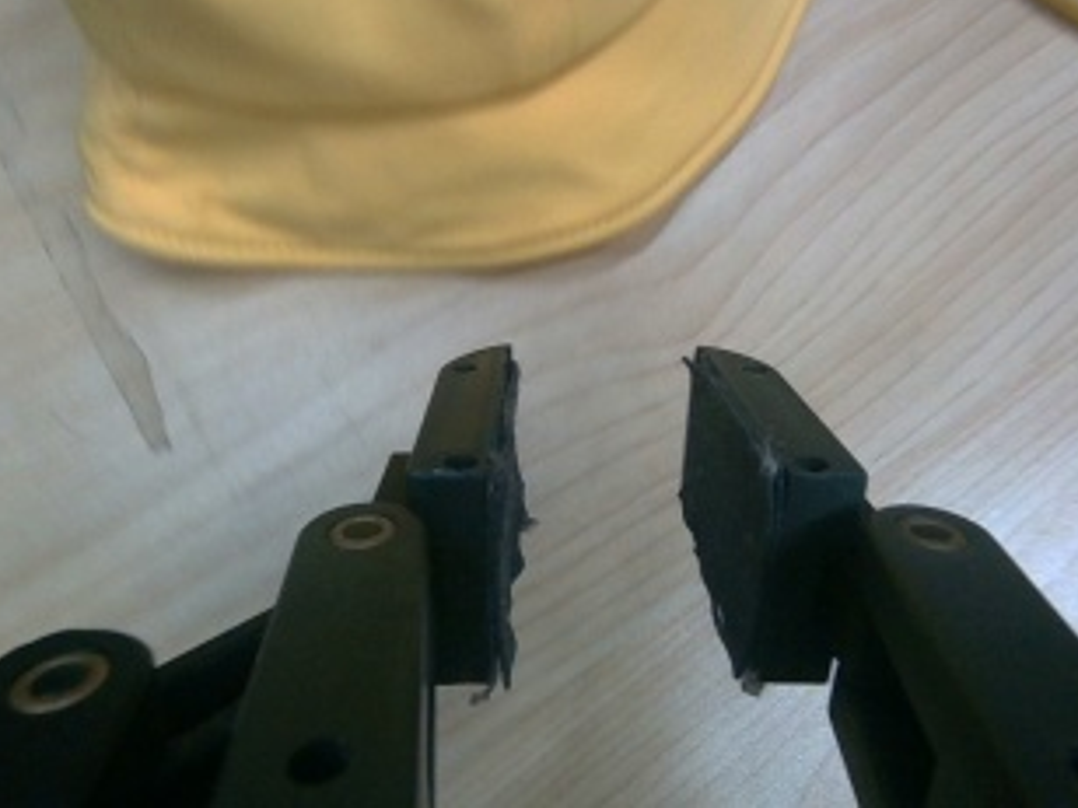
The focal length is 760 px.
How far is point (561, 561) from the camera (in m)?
0.17
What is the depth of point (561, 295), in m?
0.18
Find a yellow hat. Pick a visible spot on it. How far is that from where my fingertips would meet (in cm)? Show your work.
Where the fingertips would meet: at (596, 439), depth ≈ 11.4 cm
Yellow hat: at (439, 127), depth ≈ 15.5 cm
Forward = object depth - fingertip depth = 15.5 - 11.4 = 4.1 cm
Right of the fingertips ≈ -2.9 cm
Down from the fingertips ≈ -6.1 cm
Total distance = √(forward² + right² + down²) = √(4.1² + (-2.9)² + (-6.1)²) = 7.9 cm
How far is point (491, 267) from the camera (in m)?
0.19
